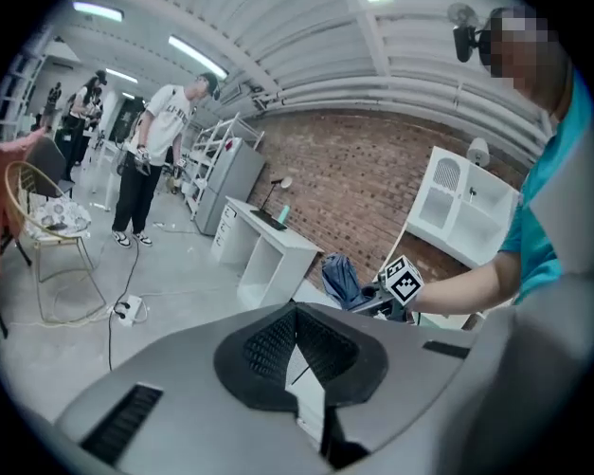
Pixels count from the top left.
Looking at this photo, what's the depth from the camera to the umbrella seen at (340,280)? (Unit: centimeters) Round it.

It's about 32 cm away.

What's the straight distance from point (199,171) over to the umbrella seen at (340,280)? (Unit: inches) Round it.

Just about 138 in.

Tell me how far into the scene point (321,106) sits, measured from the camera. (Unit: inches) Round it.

It's 66 in away.

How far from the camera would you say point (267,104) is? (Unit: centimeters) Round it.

About 207 cm from the camera.

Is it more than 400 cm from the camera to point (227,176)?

No.

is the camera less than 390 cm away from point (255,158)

Yes.

